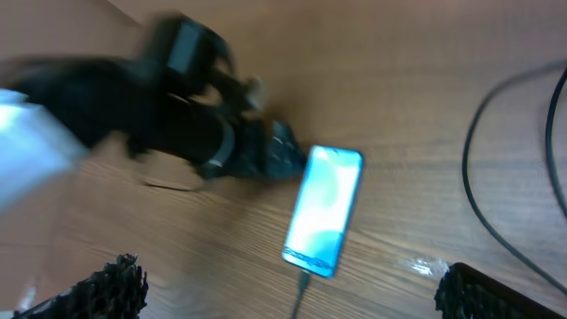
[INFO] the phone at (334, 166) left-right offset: 43 millimetres to the right
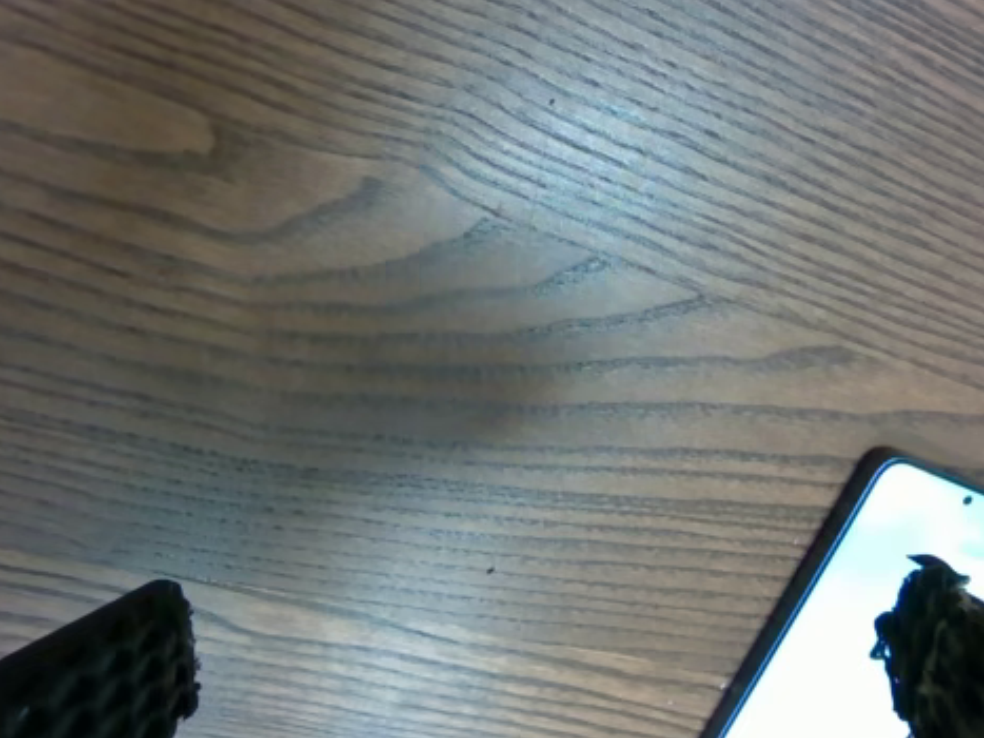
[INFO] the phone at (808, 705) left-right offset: 101 millimetres to the right
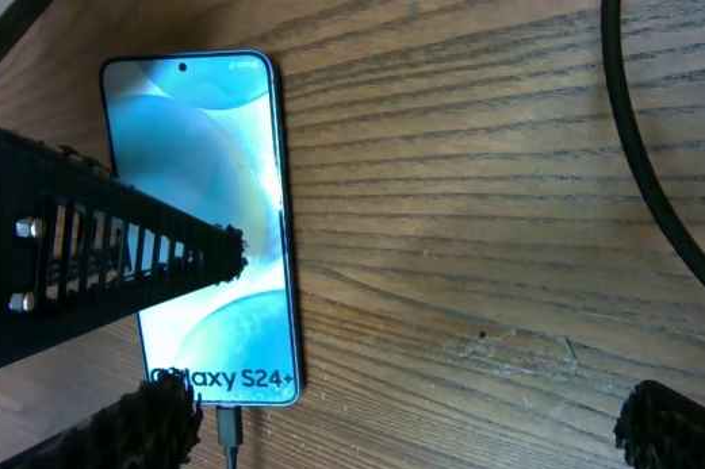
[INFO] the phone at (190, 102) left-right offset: 96 millimetres to the left
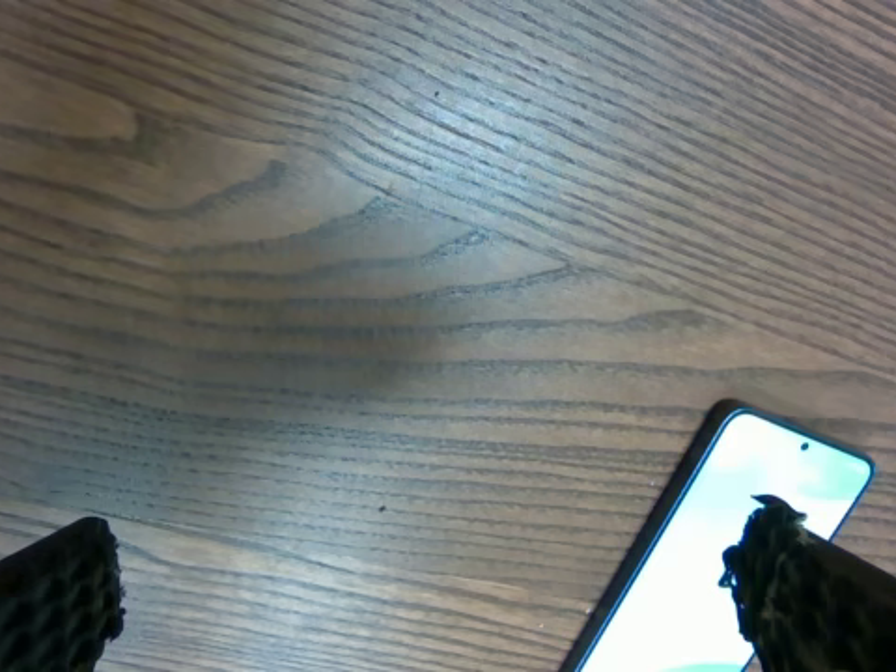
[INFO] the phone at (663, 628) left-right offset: 101 millimetres to the right
